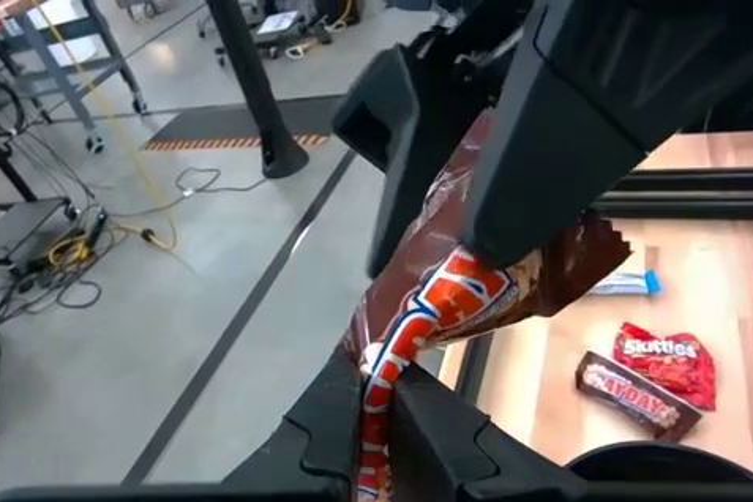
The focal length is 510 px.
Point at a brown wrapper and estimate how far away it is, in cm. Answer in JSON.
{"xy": [608, 381], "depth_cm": 44.6}
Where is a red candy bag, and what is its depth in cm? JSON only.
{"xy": [671, 357], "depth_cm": 45.3}
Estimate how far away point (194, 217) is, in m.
2.65
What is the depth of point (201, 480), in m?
1.51
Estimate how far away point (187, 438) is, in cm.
163.8
